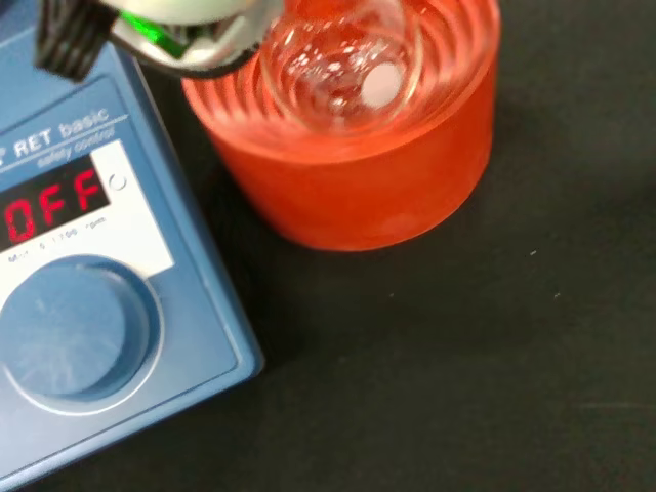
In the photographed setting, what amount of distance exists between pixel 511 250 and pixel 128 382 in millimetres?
117

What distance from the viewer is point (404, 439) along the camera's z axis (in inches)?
6.73

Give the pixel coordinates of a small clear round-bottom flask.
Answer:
[342, 64]

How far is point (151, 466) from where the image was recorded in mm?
178

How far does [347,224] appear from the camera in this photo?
0.619 feet

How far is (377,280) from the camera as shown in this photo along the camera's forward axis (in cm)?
19.6

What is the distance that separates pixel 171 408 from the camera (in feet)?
0.509

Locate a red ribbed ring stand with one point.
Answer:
(355, 163)

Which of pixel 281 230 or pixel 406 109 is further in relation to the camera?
pixel 281 230

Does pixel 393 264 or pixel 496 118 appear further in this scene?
pixel 496 118

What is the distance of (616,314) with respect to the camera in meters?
0.179

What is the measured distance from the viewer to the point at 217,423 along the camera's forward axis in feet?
0.593

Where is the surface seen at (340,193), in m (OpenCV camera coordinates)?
(0.003, -0.015, 0.173)

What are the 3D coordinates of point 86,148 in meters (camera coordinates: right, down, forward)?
(-0.066, -0.027, 0.172)

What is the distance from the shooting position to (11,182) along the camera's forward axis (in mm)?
171

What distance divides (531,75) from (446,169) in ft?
0.236

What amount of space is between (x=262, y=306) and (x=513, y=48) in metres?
0.134

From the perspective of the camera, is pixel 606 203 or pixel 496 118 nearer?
pixel 606 203

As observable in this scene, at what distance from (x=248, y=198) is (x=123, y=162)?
47 millimetres
